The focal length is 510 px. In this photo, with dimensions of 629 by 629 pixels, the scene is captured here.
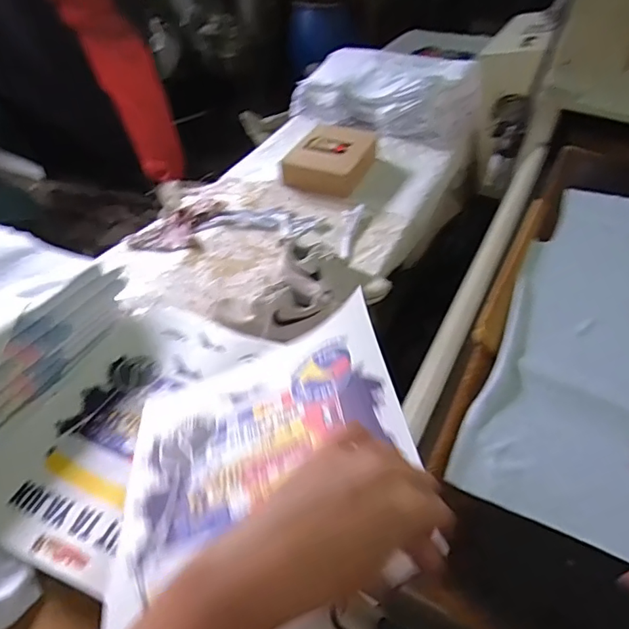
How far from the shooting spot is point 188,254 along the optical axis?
3.895ft

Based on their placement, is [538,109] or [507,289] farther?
[538,109]

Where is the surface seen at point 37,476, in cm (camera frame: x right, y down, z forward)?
(-37.5, 21.9, 68.6)

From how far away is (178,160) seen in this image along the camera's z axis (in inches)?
102.77

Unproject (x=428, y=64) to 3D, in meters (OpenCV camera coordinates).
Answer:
(0.403, -0.887, 1.795)

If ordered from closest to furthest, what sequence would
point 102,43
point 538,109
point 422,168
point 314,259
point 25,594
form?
point 25,594
point 314,259
point 538,109
point 422,168
point 102,43

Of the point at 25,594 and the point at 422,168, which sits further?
the point at 422,168

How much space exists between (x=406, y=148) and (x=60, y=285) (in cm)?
119.4

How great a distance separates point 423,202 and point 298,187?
34.8 cm

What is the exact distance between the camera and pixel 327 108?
1.70 meters

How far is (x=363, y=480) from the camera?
0.24 metres

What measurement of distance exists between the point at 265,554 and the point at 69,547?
1.683ft

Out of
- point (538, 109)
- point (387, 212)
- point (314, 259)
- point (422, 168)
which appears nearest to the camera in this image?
point (314, 259)

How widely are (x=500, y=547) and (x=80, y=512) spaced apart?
506 millimetres

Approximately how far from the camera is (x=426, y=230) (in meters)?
1.39

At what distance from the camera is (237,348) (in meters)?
0.84

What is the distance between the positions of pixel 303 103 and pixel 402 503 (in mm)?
1770

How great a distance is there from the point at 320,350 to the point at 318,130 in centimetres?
112.7

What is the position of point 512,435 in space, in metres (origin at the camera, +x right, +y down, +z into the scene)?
(0.230, 0.140, 0.588)

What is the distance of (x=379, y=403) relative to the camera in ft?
1.46

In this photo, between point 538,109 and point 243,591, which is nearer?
point 243,591

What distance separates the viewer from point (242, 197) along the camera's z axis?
54.90 inches

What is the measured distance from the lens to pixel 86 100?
2.46 m
